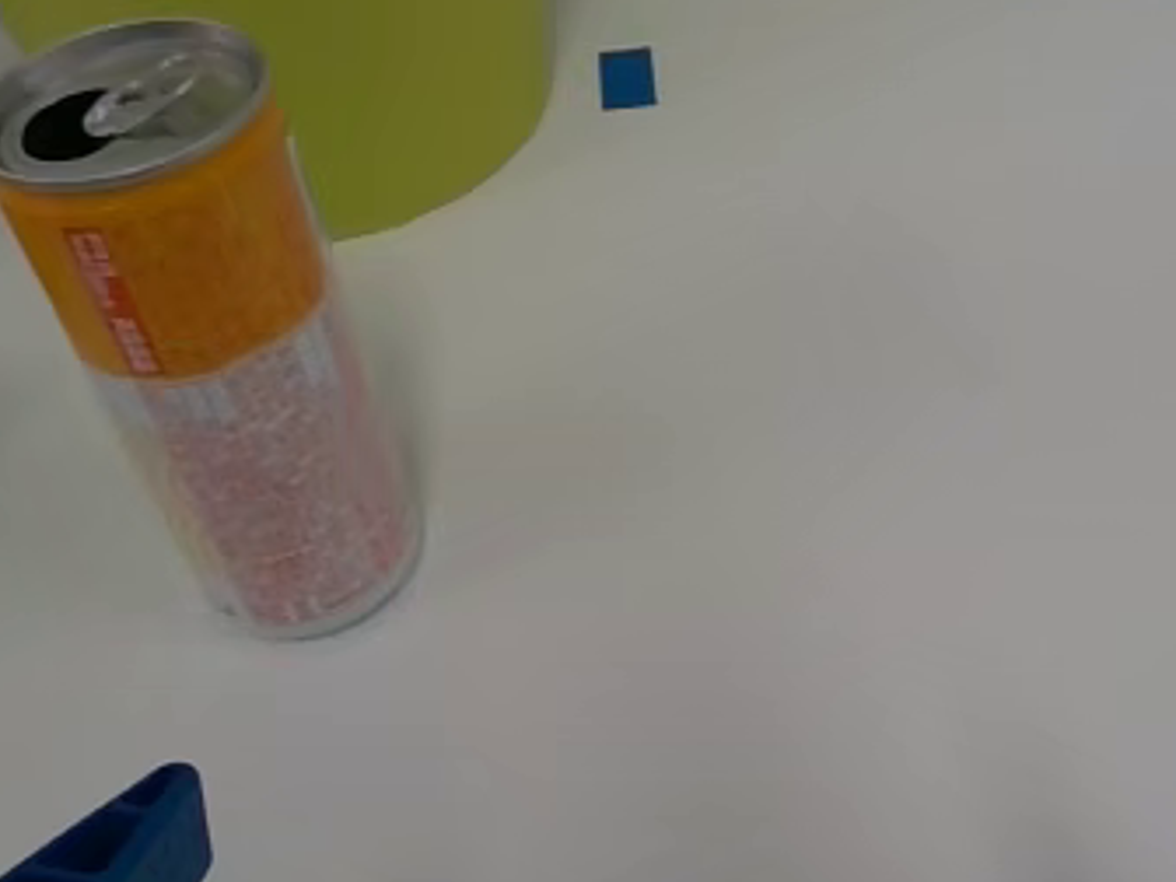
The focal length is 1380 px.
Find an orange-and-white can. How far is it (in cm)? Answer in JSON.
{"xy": [173, 222], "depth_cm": 23.2}
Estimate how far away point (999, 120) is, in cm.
45.0
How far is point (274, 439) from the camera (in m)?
0.272
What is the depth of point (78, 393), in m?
0.382
